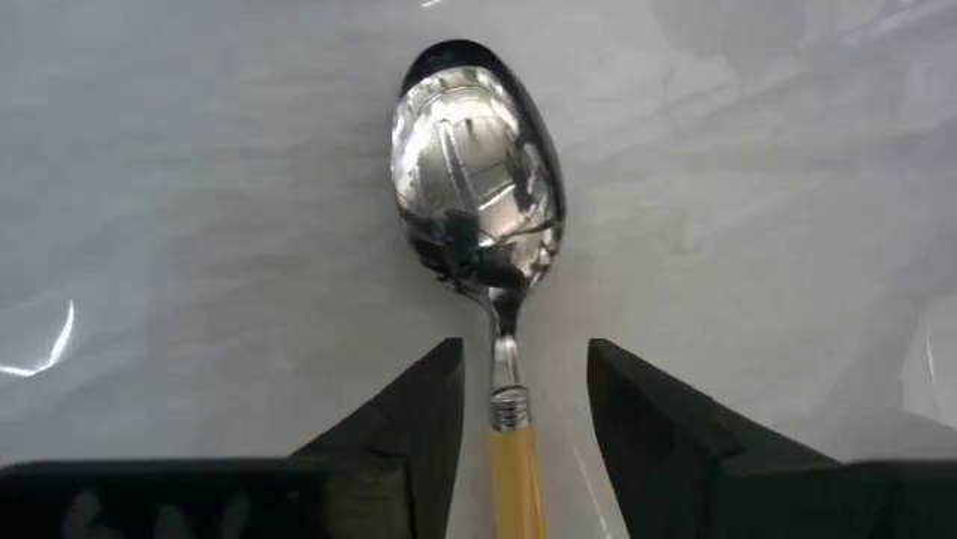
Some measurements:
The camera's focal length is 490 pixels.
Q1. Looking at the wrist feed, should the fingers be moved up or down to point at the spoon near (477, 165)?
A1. To point right at the spoon near (477, 165), the image-frame shift for the gripper is up.

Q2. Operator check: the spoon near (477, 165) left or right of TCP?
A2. Compared with the jaws, the spoon near (477, 165) is off to the left.

